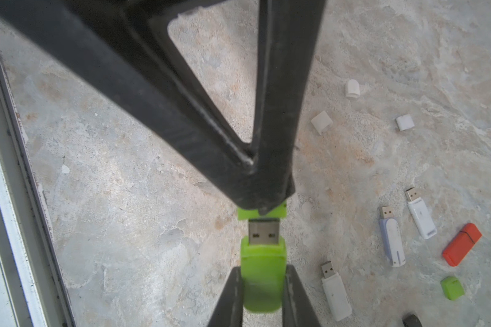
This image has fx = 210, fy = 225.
Should someone behind the camera, looking the same way, grab the red drive with their right or left hand to avoid reaching across their body?
right

If you cut the photo in half but wanted to keep the small green cover @ (453, 289), which half would you throw away, right or left?
left

Of the left or right border of the picture, which does the red drive sit nearer to?
right

Is it true that the small green cover @ (453, 289) is anywhere but the right half of the image?
no

